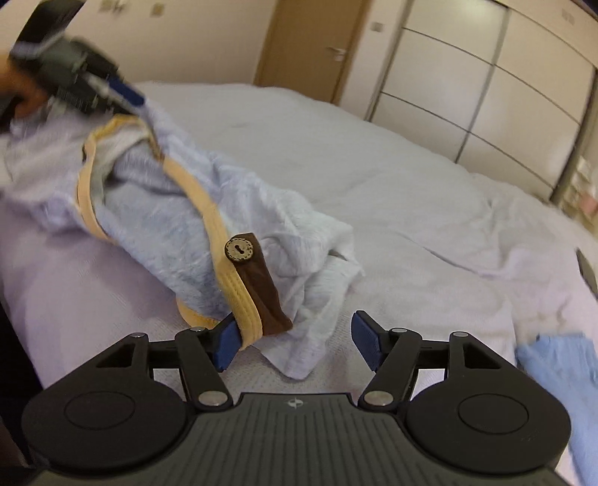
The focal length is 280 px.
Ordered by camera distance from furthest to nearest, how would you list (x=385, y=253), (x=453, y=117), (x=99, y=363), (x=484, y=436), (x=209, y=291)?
(x=453, y=117), (x=385, y=253), (x=209, y=291), (x=99, y=363), (x=484, y=436)

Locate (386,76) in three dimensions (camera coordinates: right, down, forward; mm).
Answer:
(615, -1262, 1599)

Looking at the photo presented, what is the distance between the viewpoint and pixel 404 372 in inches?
2.65

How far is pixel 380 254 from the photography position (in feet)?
0.771

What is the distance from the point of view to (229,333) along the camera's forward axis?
4.16 inches

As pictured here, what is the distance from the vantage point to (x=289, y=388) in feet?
0.447

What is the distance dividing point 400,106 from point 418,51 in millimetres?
460

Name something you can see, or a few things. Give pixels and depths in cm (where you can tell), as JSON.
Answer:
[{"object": "yellow band", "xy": [209, 209]}, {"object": "wooden door", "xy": [311, 45], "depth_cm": 162.7}, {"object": "crumpled pale striped garment", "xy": [178, 209]}]

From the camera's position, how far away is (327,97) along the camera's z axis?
1774mm

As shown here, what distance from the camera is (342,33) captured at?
149.4 cm

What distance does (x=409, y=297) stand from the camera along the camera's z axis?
196 millimetres

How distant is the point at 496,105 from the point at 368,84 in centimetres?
93.8

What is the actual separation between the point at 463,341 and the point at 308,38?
7.375ft

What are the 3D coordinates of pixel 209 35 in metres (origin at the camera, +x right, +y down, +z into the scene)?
(-0.600, -1.481, 1.366)

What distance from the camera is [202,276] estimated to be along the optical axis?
12.7 cm

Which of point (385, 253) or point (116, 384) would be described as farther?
point (385, 253)

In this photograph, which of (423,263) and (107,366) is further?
(423,263)

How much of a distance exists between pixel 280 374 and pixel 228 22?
2.163 metres
